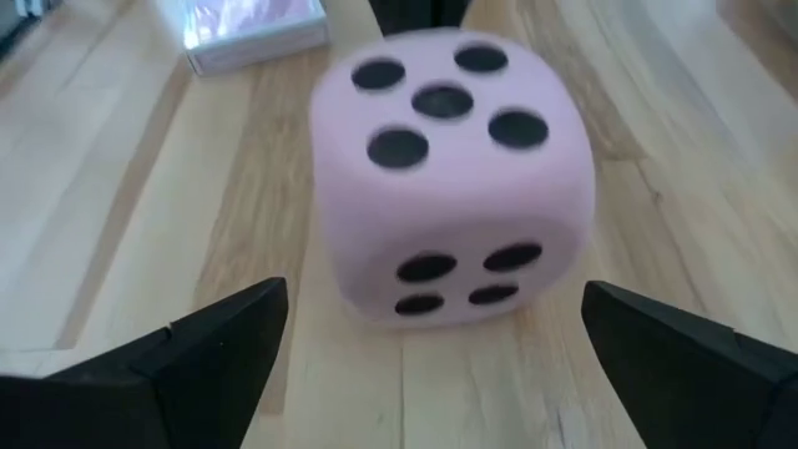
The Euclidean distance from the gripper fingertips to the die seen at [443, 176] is 3.2 cm.
